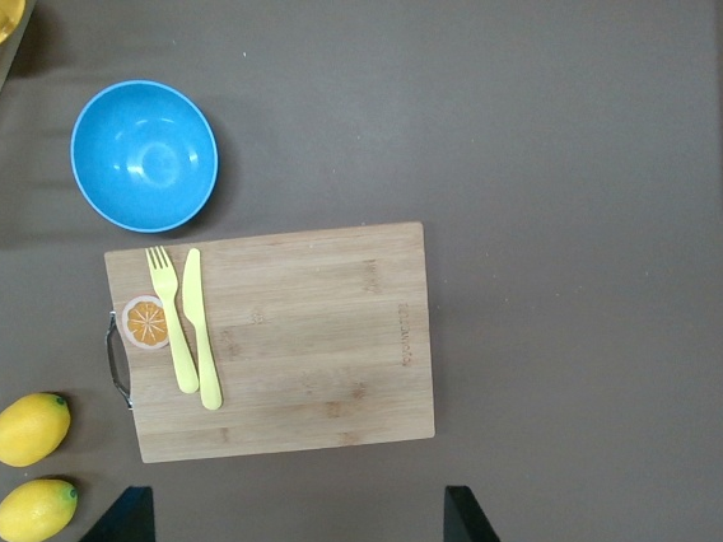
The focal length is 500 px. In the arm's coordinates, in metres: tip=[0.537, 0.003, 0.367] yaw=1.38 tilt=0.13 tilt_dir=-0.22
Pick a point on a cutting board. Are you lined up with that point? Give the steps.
Cutting board: pixel (320, 312)
Spot straight below the gripper: (322, 294)
Error right in the picture ≈ -0.003 m
Error up in the picture ≈ -0.019 m
Picture right, in the arm's axes = (cos(yaw), sin(yaw)) = (cos(1.38), sin(1.38)) = (0.190, 0.982)
Picture up, in the arm's axes = (-sin(yaw), cos(yaw)) = (-0.982, 0.190)
Move = error right · picture right + error up · picture up = -0.003 · (0.190, 0.982) + (-0.019) · (-0.982, 0.190) = (0.018, -0.007) m
New position = tip + move = (0.537, 0.003) + (0.018, -0.007) = (0.555, -0.004) m
Distance to move = √(0.018² + (-0.007)²) = 0.019 m
Lined up (within 0.02 m)? 0.019 < 0.02, so yes
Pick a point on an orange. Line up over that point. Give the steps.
Orange: pixel (144, 318)
Spot straight below the gripper: (322, 294)
Error right in the picture ≈ -0.187 m
Error up in the picture ≈ -0.021 m
Picture right, in the arm's axes = (cos(yaw), sin(yaw)) = (cos(1.38), sin(1.38)) = (0.190, 0.982)
Picture up, in the arm's axes = (-sin(yaw), cos(yaw)) = (-0.982, 0.190)
Move = error right · picture right + error up · picture up = -0.187 · (0.190, 0.982) + (-0.021) · (-0.982, 0.190) = (-0.015, -0.188) m
New position = tip + move = (0.537, 0.003) + (-0.015, -0.188) = (0.522, -0.185) m
Distance to move = √((-0.015)² + (-0.188)²) = 0.189 m
Lined up to begin with (within 0.02 m)? 0.189 ≥ 0.02, so no
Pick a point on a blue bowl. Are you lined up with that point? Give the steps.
Blue bowl: pixel (141, 146)
Spot straight below the gripper: (322, 294)
Error right in the picture ≈ -0.176 m
Error up in the picture ≈ 0.151 m
Picture right, in the arm's axes = (cos(yaw), sin(yaw)) = (cos(1.38), sin(1.38)) = (0.190, 0.982)
Picture up, in the arm's axes = (-sin(yaw), cos(yaw)) = (-0.982, 0.190)
Move = error right · picture right + error up · picture up = -0.176 · (0.190, 0.982) + 0.151 · (-0.982, 0.190) = (-0.182, -0.144) m
New position = tip + move = (0.537, 0.003) + (-0.182, -0.144) = (0.355, -0.141) m
Distance to move = √((-0.182)² + (-0.144)²) = 0.232 m
Lined up (within 0.02 m)? 0.232 ≥ 0.02, so no
